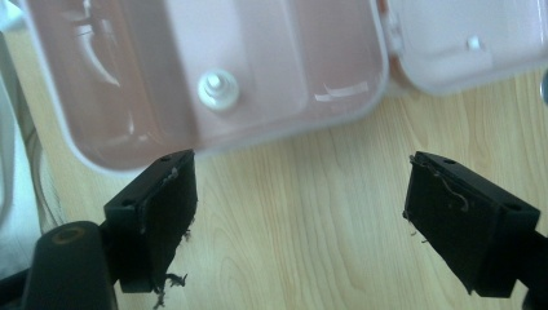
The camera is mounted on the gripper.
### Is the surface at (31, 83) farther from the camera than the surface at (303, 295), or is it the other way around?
surface at (303, 295)

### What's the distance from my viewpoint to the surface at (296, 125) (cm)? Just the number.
26.7

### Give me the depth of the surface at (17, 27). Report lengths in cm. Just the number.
23.2

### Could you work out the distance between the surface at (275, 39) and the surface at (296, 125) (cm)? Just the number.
8.1

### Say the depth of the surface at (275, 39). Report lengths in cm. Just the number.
25.6

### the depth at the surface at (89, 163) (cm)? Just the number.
24.0

